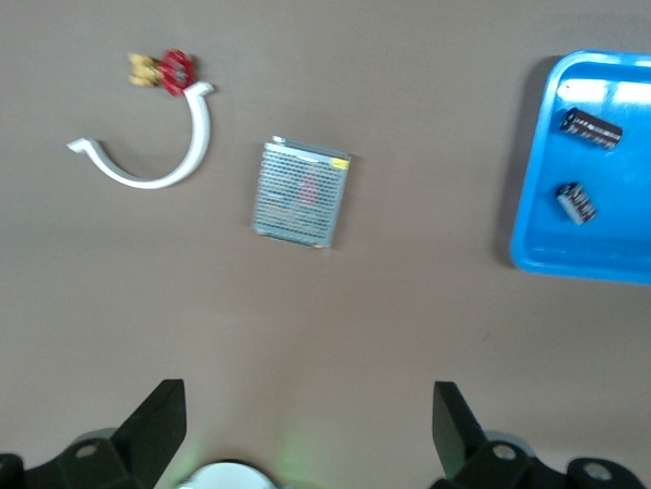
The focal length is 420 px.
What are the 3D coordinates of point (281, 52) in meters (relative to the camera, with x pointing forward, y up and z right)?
(0.505, 0.230, -0.053)

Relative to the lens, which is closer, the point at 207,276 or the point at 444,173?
the point at 444,173

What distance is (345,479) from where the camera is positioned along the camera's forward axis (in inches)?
27.23

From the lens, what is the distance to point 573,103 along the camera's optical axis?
0.491 m

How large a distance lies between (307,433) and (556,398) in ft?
1.256

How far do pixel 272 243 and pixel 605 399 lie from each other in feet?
1.771

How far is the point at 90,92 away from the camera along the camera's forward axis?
0.538 meters

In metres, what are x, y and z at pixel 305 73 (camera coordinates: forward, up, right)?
(0.509, 0.207, -0.024)

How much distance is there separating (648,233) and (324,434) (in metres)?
0.543

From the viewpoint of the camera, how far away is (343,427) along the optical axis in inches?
26.01

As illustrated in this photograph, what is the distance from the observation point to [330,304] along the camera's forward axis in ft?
1.965

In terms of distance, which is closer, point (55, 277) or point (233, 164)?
point (233, 164)

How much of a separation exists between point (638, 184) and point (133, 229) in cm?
66.6

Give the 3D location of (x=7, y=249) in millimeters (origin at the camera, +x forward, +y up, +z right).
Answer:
(615, -7, -462)

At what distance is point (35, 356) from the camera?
0.669m

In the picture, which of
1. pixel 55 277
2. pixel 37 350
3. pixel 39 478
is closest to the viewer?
pixel 39 478

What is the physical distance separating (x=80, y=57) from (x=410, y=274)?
1.657 feet

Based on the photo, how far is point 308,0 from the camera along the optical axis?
486mm

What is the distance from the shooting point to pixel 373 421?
2.140 feet

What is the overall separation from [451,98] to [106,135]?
0.443 meters

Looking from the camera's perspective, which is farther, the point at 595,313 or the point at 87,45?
the point at 595,313

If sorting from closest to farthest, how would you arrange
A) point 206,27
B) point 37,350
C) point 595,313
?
1. point 206,27
2. point 595,313
3. point 37,350

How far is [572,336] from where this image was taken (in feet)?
1.912
